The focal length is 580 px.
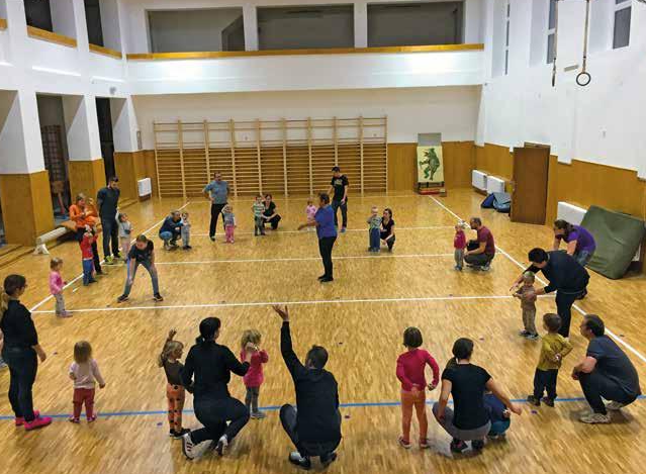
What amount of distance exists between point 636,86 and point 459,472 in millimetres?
9031

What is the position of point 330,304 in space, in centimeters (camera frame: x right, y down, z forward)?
(12, 114, 975)

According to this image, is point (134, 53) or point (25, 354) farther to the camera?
point (134, 53)

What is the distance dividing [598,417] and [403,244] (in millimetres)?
8219

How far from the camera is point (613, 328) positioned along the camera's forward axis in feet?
27.2

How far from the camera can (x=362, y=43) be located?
2215 cm

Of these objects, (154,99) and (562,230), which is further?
(154,99)

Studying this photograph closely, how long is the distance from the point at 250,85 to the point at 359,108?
433 cm

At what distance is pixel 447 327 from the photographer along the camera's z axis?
852 centimetres

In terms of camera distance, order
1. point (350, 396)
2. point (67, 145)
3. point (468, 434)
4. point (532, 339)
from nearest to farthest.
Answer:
point (468, 434)
point (350, 396)
point (532, 339)
point (67, 145)

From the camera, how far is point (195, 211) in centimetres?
1971

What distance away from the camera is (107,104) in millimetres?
23592

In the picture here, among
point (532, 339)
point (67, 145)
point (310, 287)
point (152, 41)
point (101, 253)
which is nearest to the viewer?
point (532, 339)

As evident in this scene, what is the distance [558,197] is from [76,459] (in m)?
12.8

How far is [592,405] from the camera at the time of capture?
591cm

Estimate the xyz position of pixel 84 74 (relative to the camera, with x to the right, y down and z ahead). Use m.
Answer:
(-7.34, -5.01, 17.88)

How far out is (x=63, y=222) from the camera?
16344mm

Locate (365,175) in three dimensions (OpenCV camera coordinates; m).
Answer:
(1.70, -2.47, 23.16)

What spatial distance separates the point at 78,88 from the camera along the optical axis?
1744 cm

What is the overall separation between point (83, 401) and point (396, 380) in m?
3.52

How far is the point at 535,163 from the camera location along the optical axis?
15556 millimetres

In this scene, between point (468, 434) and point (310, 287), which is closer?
point (468, 434)

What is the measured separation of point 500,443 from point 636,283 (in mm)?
6225
